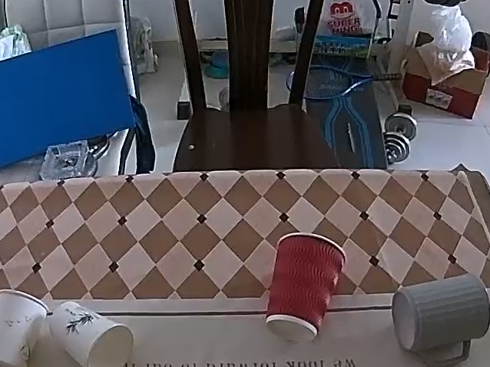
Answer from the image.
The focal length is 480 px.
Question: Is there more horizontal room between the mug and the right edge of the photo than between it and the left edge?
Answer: No

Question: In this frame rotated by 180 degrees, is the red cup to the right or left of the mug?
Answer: Right

